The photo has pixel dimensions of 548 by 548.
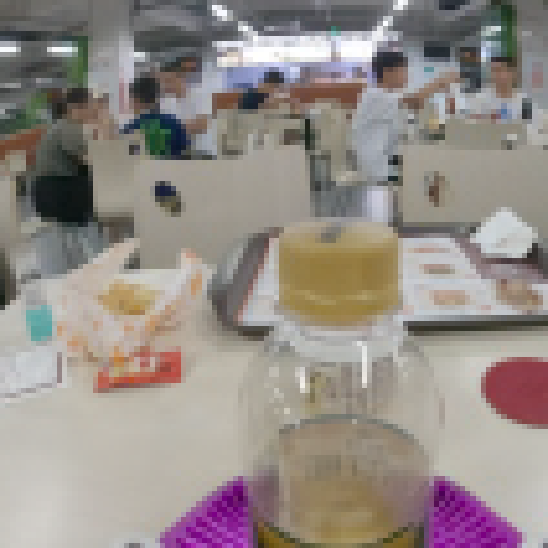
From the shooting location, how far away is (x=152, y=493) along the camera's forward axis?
258 mm

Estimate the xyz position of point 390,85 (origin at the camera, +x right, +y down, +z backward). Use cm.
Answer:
(62.1, -107.9, -234.2)

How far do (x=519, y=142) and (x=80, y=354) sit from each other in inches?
69.92

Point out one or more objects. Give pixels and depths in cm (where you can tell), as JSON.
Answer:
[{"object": "round red coaster", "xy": [535, 390], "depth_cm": 30.6}, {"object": "clear glass bottle", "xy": [343, 493]}, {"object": "grey tray", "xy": [436, 307], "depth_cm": 43.5}]

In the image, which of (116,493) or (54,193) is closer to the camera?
(116,493)

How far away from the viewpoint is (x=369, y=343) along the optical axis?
0.299 ft

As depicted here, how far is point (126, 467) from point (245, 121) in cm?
381.4

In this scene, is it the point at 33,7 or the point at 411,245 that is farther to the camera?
the point at 33,7

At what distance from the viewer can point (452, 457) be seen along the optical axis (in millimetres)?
260

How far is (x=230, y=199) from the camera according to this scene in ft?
2.743

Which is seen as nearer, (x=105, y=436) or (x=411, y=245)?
(x=105, y=436)

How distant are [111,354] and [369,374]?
35.7 centimetres

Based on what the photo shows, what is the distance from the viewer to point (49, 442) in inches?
12.08

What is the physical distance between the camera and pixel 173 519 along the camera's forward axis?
0.238m

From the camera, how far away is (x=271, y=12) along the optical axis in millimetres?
7058

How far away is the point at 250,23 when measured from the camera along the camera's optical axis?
7175 mm

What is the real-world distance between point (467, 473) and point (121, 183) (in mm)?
2162

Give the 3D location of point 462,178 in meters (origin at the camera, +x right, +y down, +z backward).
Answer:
(0.351, -0.187, -0.791)
